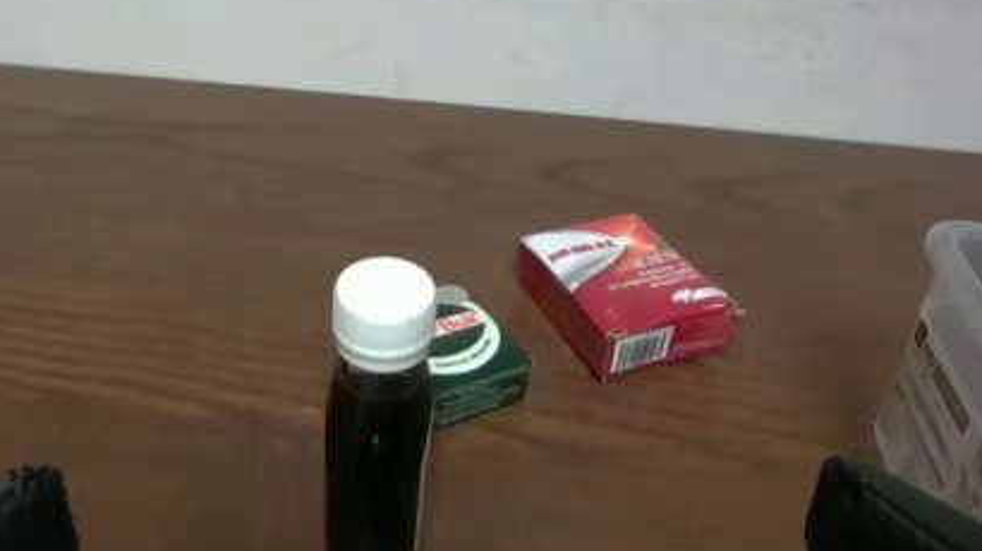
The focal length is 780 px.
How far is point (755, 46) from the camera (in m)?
0.568
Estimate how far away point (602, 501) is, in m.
0.299
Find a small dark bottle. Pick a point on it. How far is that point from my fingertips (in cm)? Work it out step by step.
Where the fingertips would meet: at (413, 499), depth ≈ 9.5 cm
Small dark bottle: at (382, 425), depth ≈ 22.2 cm
Forward = object depth − fingertip depth = 22.2 − 9.5 = 12.7 cm
Right of the fingertips ≈ -1.0 cm
Down from the fingertips ≈ 2.4 cm
Distance = √(forward² + right² + down²) = √(12.7² + (-1.0)² + 2.4²) = 13.0 cm
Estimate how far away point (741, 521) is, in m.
0.295
